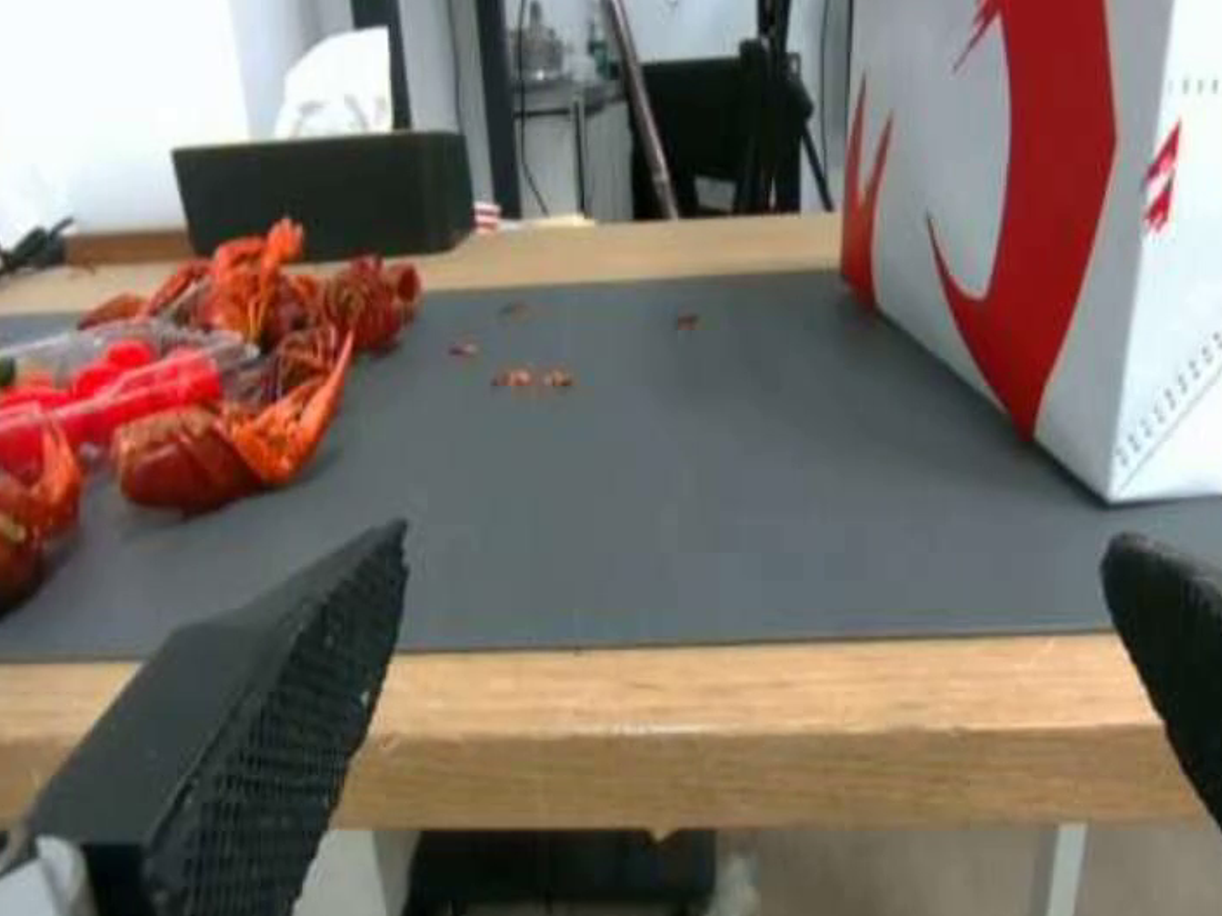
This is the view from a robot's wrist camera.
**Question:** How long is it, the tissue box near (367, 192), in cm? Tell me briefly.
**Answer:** In real life, the tissue box near (367, 192) is about 24.6cm long.

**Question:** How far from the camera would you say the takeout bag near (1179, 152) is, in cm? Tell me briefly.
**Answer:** Along the camera's viewing axis, the takeout bag near (1179, 152) is 24.6cm out.

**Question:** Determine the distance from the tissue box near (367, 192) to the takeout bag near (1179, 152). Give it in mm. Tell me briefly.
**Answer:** The distance separating the tissue box near (367, 192) and the takeout bag near (1179, 152) is roughly 659mm.

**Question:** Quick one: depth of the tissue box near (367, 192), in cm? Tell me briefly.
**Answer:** From the viewpoint of this photo, the tissue box near (367, 192) is 73.7cm away.

